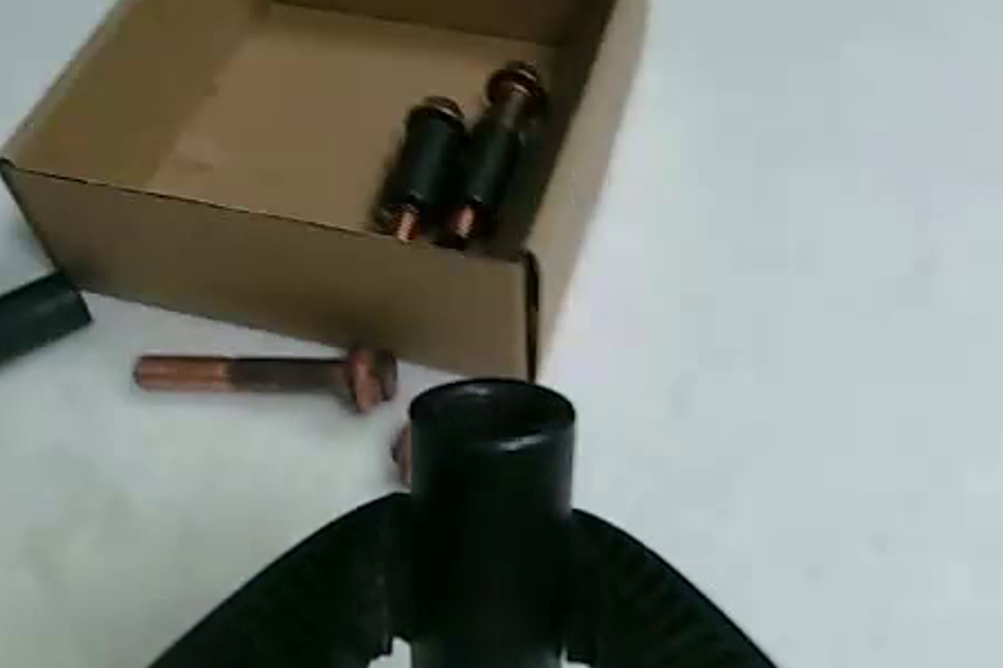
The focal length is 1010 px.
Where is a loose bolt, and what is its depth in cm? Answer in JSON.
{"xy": [265, 377], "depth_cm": 28.3}
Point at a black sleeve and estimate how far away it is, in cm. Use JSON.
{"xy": [490, 521], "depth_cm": 12.1}
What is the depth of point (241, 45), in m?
0.37
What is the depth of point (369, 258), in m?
0.26
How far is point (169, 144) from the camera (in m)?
0.34
